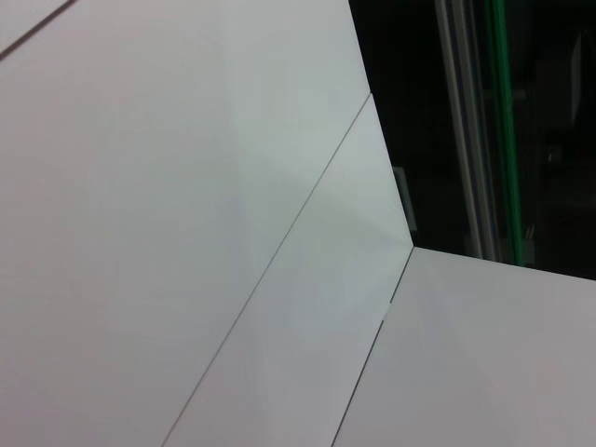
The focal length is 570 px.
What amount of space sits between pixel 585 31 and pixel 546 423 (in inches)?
75.14

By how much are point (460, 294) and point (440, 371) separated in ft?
0.575

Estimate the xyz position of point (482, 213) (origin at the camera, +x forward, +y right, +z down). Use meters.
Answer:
(2.828, 0.947, -0.061)

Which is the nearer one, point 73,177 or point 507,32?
point 73,177

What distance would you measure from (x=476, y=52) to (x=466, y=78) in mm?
103

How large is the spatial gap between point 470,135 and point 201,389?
213.5 centimetres

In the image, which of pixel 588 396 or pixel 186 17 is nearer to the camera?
pixel 186 17

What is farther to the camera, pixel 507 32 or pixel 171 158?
pixel 507 32

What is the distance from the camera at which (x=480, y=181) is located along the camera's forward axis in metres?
2.690

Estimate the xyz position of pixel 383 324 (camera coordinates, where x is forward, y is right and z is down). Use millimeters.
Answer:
(1064, 171, 185)

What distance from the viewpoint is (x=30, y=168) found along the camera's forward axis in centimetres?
43.0

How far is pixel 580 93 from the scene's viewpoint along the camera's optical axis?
8.055ft

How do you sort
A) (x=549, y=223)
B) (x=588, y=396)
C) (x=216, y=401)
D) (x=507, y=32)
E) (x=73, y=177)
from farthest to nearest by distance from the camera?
(x=549, y=223)
(x=507, y=32)
(x=588, y=396)
(x=216, y=401)
(x=73, y=177)

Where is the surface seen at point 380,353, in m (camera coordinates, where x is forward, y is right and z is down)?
(1.014, 0.158, 0.228)

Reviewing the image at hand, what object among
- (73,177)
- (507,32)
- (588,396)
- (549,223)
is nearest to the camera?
(73,177)

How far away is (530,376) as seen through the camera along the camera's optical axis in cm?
94.4

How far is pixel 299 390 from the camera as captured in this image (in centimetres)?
82.0

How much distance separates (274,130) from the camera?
0.708m

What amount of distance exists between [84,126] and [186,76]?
0.135 m

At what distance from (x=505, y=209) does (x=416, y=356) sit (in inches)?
81.04

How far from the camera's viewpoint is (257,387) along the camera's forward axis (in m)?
0.726

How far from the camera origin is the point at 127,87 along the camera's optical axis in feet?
1.647

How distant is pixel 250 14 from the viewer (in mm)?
646
